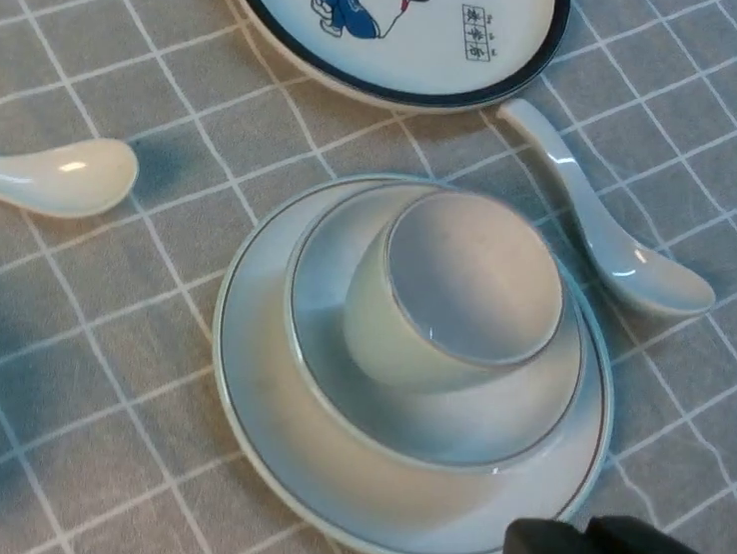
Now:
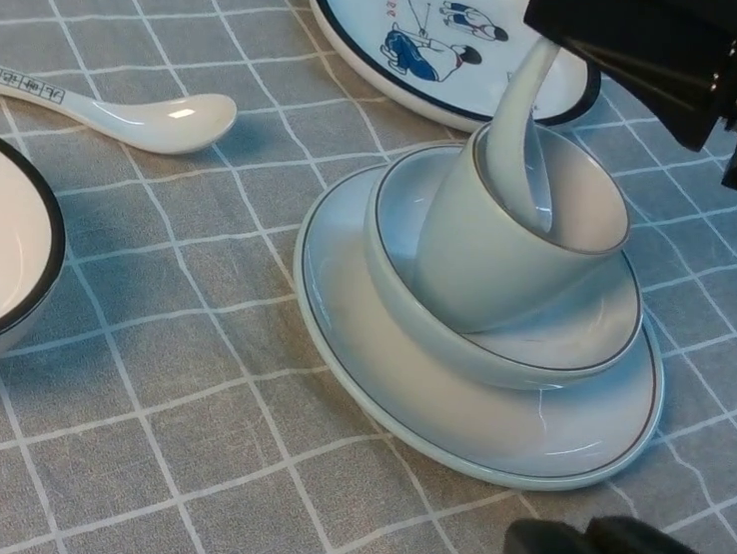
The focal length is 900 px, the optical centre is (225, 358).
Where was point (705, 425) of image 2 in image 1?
[660, 435]
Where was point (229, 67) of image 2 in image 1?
[135, 66]
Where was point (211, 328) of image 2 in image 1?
[129, 428]
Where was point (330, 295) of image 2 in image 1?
[252, 370]
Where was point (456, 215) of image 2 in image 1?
[370, 314]
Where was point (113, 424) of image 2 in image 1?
out of view
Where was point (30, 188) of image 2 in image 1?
out of view
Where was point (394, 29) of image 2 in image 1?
out of view
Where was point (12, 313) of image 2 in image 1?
out of view
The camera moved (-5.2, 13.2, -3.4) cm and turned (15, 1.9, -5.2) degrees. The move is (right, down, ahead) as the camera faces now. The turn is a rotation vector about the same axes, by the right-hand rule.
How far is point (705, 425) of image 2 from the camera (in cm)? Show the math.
Same point in image 1: (660, 435)
Lens distortion: small
Without the rotation = (660, 435) rotated by (-15, -1.9, 5.2) degrees = (630, 721)
Shift in y = 721 - 425 = 296 px
Pixels from centre = 721 - 358 = 363 px
Depth = (focal length * move down - pixels from centre * move ahead) / shift = (900 * 13.2 - 363 * (-3.4)) / 296 = (11880 - (-1234.2)) / 296 = 13114.2 / 296 = 44.3 cm
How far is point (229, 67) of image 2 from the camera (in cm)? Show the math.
Same point in image 1: (135, 66)
Lens distortion: small
Without the rotation = (135, 66) rotated by (-15, -1.9, 5.2) degrees = (125, 303)
Shift in y = 303 - 67 = 236 px
Pixels from centre = 303 - 358 = -55 px
Depth = (focal length * move down - pixels from centre * move ahead) / shift = (900 * 13.2 - (-55) * (-3.4)) / 236 = (11880 - 187) / 236 = 11693 / 236 = 49.5 cm
